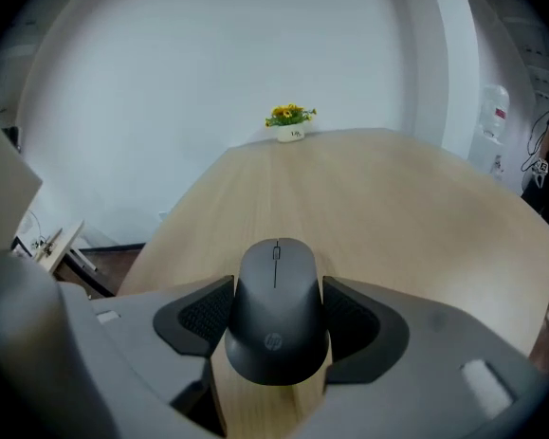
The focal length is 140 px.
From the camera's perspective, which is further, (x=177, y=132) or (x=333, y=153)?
(x=177, y=132)

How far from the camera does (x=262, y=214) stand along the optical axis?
22.8 cm

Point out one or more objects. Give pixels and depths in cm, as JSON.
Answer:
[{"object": "dark grey computer mouse", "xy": [276, 305], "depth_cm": 7.8}]

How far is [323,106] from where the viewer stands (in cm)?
61.1

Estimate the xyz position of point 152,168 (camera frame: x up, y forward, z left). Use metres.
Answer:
(0.336, 0.783, 0.847)

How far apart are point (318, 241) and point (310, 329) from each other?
0.353 feet

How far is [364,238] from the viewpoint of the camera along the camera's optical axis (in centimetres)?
15.3

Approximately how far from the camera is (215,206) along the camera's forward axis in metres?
0.279

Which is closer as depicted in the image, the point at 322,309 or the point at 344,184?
the point at 322,309

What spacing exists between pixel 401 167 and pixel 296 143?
412mm

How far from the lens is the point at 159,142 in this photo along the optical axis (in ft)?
2.255

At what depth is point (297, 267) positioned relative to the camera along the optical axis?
0.096 meters

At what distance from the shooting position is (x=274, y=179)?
0.320 meters

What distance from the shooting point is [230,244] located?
7.50 inches

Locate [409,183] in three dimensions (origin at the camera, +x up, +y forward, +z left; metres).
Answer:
(0.068, 0.213, -0.267)

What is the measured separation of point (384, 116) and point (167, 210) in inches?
66.13

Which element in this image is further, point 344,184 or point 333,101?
point 333,101

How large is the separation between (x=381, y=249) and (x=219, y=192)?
0.327 meters
